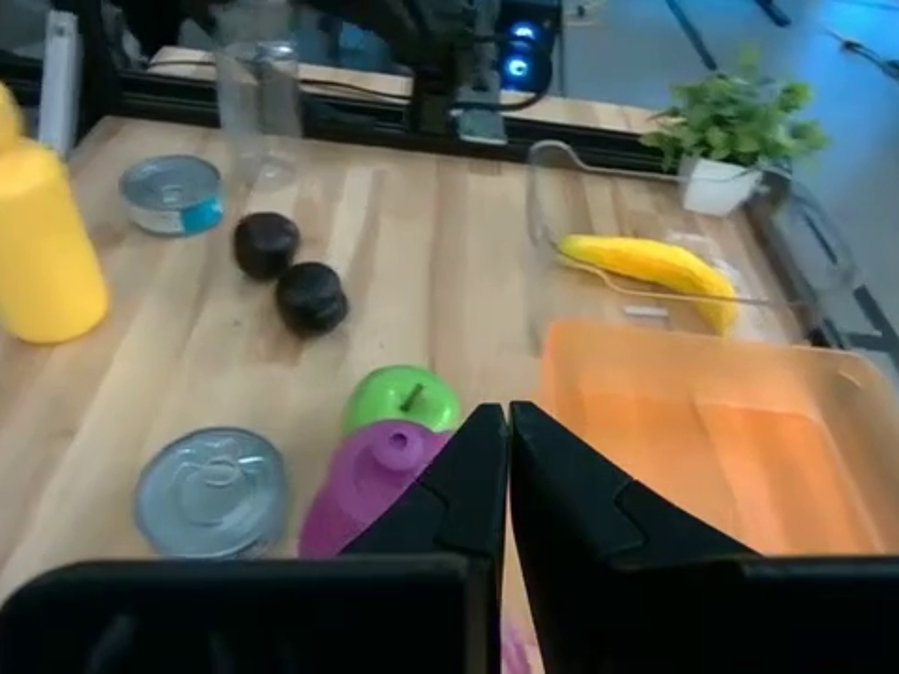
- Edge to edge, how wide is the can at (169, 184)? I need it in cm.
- roughly 8.2 centimeters
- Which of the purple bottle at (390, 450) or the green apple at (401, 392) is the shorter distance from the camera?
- Closer: the purple bottle
